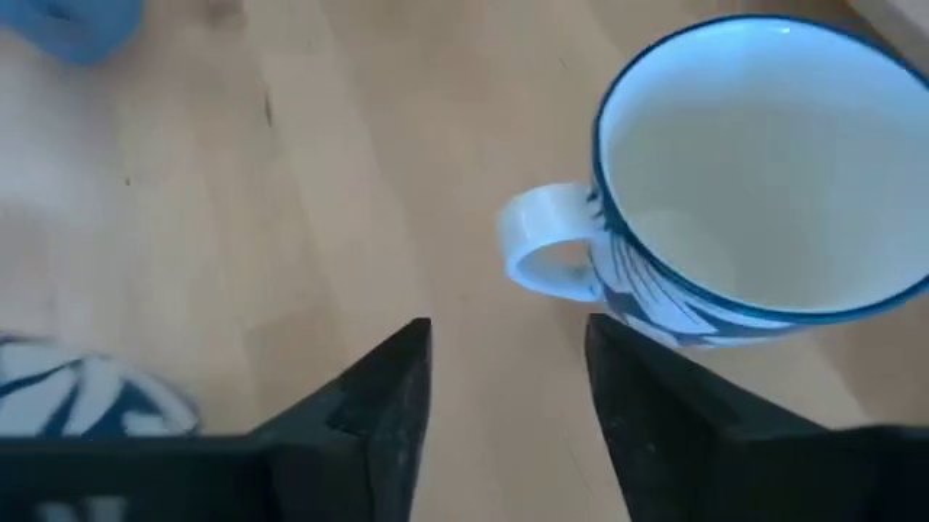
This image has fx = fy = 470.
Along the tool axis, the blue mug at column 79, row 29 sits beyond the tool tip by 20.9 cm.
The gap from the gripper tips to the handle at column 546, row 218 is around 3.4 cm.
The blue mug at column 79, row 29 is positioned to the gripper's left.
In the gripper frame, the vertical correction needed to align with the blue mug at column 79, row 29 is 8.6 cm up.
